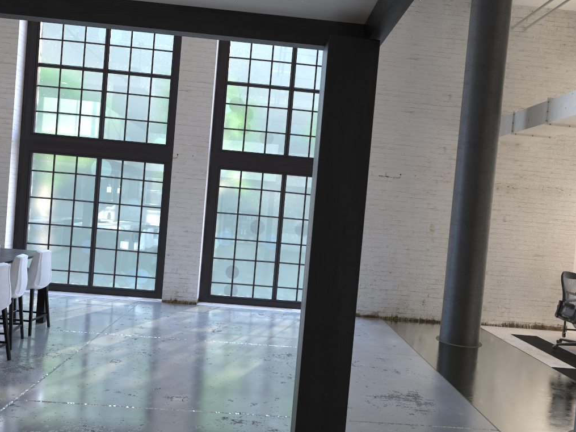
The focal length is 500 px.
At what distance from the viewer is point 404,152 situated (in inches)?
319

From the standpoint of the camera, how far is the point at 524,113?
7.01m

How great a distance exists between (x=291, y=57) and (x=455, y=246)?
4001mm

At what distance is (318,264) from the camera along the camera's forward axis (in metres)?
1.55

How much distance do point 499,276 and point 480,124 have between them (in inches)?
111

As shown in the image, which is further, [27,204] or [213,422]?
[27,204]

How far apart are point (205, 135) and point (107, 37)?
89.3 inches

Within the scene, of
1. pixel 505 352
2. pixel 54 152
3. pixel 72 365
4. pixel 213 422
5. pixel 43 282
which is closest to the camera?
pixel 213 422

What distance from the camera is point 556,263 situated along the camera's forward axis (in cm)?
826

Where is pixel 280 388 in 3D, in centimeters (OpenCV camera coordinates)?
(-7, 158, 460)

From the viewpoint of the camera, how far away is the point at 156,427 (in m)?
3.61

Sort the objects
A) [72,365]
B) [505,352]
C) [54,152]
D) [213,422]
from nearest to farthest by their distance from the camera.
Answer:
[213,422] < [72,365] < [505,352] < [54,152]

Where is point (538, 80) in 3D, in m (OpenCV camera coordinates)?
(4.05, -2.19, 8.18)

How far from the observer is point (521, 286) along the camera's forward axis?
8.24 meters

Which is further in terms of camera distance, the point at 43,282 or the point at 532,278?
the point at 532,278

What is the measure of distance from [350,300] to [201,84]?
22.8 ft

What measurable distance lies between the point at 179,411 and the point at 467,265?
4407 millimetres

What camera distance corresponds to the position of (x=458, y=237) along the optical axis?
6.82 meters

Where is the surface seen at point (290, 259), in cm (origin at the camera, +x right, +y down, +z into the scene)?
(5, 73, 837)

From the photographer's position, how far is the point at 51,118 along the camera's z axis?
813cm

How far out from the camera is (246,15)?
165 centimetres

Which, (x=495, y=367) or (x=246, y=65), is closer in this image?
(x=495, y=367)

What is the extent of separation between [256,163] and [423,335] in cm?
370
